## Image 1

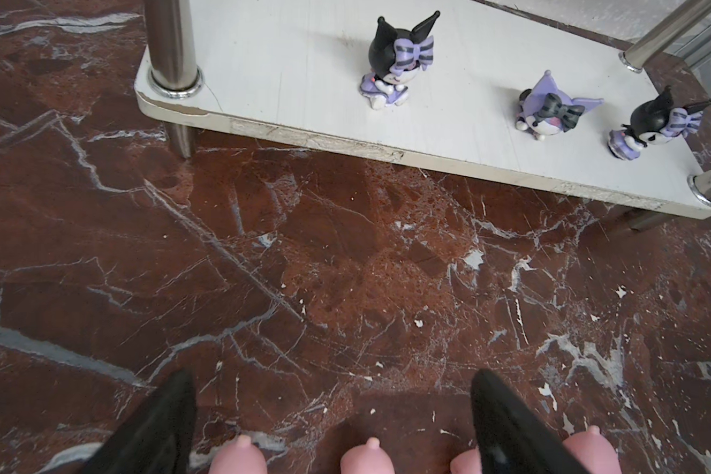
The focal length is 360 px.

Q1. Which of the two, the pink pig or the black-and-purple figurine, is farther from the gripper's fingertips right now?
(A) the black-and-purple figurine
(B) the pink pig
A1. (A)

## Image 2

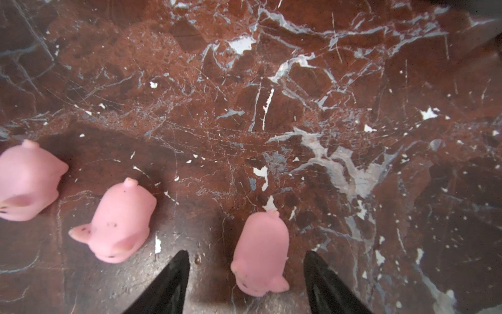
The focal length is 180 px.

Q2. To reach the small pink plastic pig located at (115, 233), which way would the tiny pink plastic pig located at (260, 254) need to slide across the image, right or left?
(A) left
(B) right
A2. (A)

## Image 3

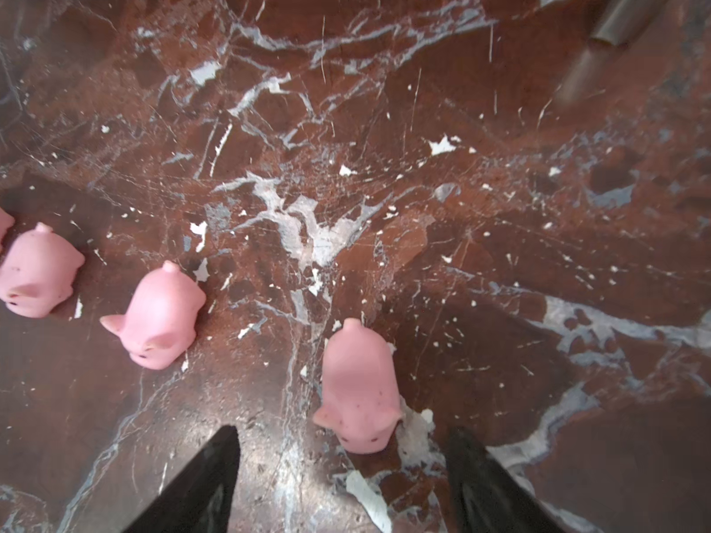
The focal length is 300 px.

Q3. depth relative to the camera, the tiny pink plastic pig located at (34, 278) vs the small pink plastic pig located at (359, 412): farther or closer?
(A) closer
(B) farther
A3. (B)

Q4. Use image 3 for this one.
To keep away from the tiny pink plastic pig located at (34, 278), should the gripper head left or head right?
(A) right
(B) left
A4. (A)

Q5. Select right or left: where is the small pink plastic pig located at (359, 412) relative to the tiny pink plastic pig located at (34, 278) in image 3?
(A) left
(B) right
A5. (B)

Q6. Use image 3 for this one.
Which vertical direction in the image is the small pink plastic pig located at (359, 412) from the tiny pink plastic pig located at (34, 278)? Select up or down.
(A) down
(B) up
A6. (A)

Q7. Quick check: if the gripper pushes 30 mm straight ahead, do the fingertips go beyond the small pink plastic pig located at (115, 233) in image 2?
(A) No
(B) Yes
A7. (B)

